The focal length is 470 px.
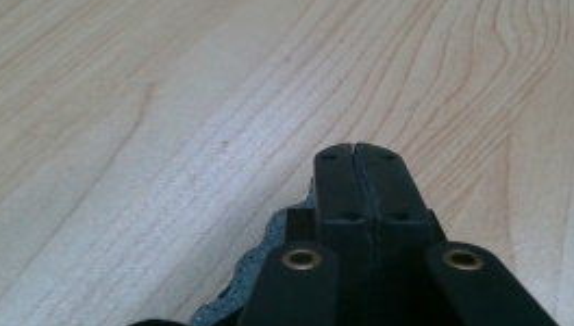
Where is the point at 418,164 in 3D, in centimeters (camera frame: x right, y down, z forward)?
(4.0, 0.0, 14.1)

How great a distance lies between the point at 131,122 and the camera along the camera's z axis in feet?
0.451

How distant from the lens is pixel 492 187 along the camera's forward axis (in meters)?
0.140

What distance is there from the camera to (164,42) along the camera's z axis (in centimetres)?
15.2

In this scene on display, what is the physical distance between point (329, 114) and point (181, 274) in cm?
6.4

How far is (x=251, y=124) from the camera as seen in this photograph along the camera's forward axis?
0.141m

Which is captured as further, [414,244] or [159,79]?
[159,79]

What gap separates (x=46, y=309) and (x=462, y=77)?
0.140m

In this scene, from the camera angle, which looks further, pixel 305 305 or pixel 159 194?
pixel 159 194

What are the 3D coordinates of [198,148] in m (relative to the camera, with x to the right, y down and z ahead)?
(-0.025, -0.004, 0.136)

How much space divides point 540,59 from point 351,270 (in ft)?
0.427

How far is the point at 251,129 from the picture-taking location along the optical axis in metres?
0.141

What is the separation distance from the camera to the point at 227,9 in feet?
0.530

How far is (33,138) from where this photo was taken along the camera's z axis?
13.2 centimetres

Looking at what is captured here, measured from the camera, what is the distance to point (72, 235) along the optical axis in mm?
121

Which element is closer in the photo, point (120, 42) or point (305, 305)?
point (305, 305)

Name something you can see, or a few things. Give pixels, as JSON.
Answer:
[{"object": "cloth", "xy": [248, 277]}]

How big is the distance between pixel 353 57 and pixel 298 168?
0.047 metres
